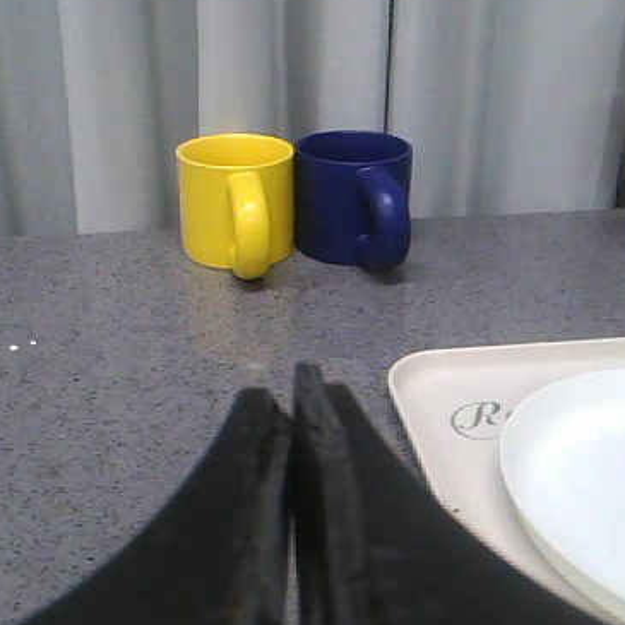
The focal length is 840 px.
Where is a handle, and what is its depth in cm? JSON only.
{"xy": [247, 255], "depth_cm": 58.1}
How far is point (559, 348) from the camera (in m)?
0.496
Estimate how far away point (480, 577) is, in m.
0.070
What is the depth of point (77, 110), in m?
0.653
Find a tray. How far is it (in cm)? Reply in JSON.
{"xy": [456, 396], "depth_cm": 46.8}
